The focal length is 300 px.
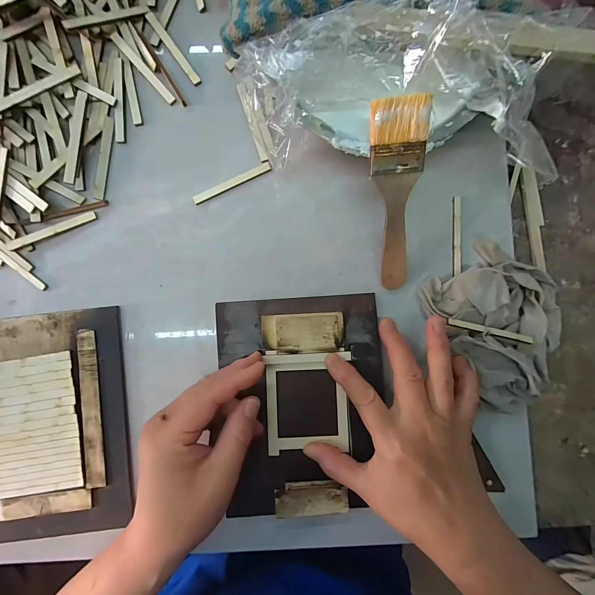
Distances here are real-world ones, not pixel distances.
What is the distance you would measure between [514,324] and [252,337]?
247 millimetres

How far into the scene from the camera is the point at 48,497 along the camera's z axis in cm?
26.5

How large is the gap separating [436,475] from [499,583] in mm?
81

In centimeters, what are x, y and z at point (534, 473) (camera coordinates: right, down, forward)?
(22.1, 16.4, 28.1)

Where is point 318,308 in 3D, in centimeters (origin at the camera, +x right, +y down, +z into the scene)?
(1.9, 1.0, 27.8)

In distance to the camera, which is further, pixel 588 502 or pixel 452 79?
pixel 588 502

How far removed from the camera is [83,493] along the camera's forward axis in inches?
10.40

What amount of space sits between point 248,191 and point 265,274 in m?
0.082

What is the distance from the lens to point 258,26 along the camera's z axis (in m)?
0.205

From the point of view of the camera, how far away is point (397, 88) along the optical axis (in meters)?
0.221

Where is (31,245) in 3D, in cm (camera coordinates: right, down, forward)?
(-24.9, -4.9, 28.2)

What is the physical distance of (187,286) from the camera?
0.924 ft

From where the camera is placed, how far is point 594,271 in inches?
12.01

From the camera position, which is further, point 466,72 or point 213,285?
point 213,285

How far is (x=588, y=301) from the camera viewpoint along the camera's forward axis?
0.302m

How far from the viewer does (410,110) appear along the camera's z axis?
0.214m

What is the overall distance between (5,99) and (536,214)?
1.660 ft

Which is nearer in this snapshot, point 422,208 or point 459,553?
point 459,553

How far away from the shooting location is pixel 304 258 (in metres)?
0.288

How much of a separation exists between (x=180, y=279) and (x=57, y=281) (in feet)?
0.389

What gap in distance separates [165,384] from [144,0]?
1.221 ft
